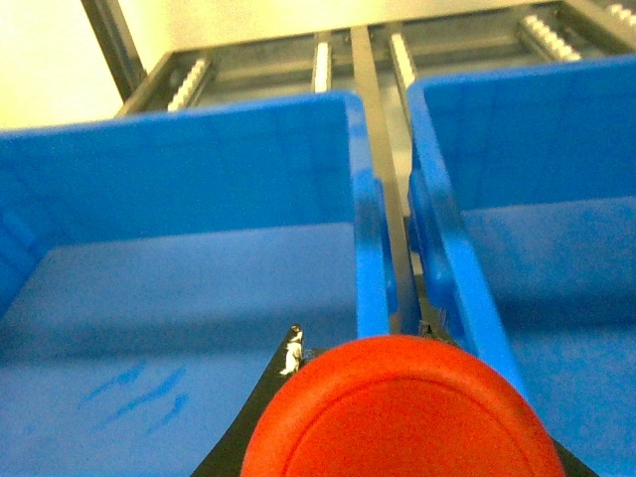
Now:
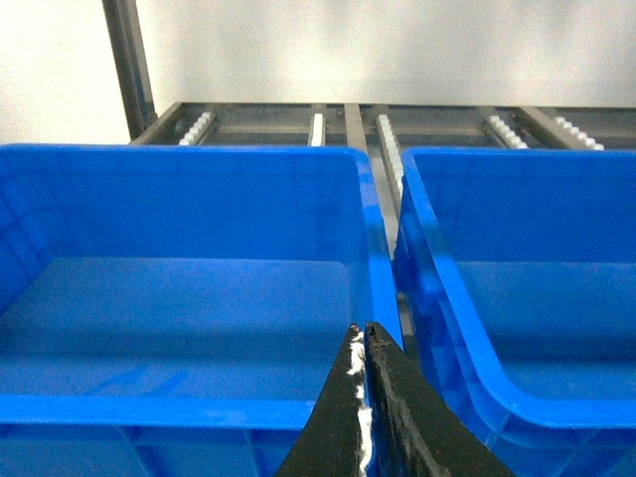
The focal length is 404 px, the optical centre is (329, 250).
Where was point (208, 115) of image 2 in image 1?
[202, 62]
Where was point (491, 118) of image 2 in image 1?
[527, 20]
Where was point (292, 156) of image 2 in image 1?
[272, 111]
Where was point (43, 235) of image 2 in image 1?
[27, 228]
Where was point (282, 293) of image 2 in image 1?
[285, 268]
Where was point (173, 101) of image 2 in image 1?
[164, 51]
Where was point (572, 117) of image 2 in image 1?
[631, 3]
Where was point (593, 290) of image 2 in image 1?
out of view
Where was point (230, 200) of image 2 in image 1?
[211, 169]
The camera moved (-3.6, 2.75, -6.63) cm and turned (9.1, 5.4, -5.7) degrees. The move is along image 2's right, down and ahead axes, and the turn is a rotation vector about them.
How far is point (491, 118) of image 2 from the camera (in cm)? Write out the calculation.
Match in image 1: (527, 20)
Lens distortion: small
With the camera's turn undone = (527, 20) rotated by (-9.1, -5.4, 5.7) degrees = (487, 122)
Parallax in x = 487 - 491 = -4 px, too small to triangulate
Estimated depth ≈ 99.8 cm
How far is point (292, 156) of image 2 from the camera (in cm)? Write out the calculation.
Match in image 1: (272, 111)
Lens distortion: small
With the camera's turn undone = (272, 111) rotated by (-9.1, -5.4, 5.7) degrees = (246, 171)
Parallax in x = 246 - 292 = -46 px
Pixels from centre = 246 - 329 = -83 px
Depth = (focal length · move right - pixels from centre · move ahead) / parallax = (404 · (-3.6) - (-83) · (-6.63)) / (-46) = (-1454.4 - 550.29) / (-46) = -2004.69 / (-46) = 43.6 cm
